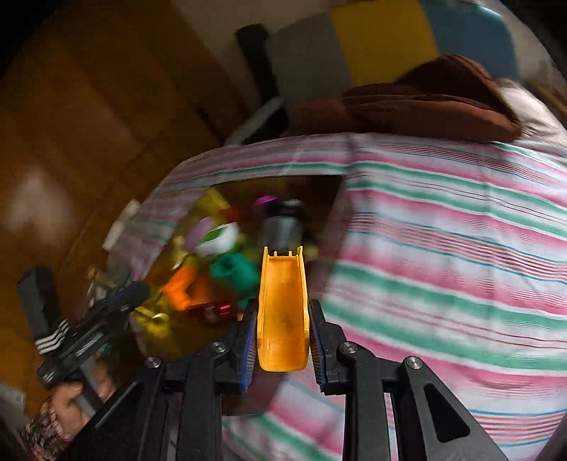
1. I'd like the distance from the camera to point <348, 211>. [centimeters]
It's roughly 23.8 centimeters from the lens.
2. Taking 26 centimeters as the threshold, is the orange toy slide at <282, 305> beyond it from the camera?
No
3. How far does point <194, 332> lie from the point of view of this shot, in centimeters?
26.9 centimeters, roughly.
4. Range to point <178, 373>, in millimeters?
The camera is 64 millimeters from point <178, 373>.
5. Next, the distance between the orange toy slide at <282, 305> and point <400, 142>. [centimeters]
Roughly 36.3 centimeters in a straight line.
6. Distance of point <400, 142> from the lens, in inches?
The camera is 12.2 inches from point <400, 142>.
